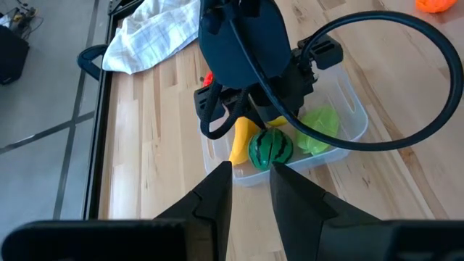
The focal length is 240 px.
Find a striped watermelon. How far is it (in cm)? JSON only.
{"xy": [271, 144], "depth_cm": 31.3}
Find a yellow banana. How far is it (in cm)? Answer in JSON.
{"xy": [247, 129], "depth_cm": 32.9}
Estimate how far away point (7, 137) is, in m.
2.34
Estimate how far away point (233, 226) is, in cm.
33.3
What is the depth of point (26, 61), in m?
2.87
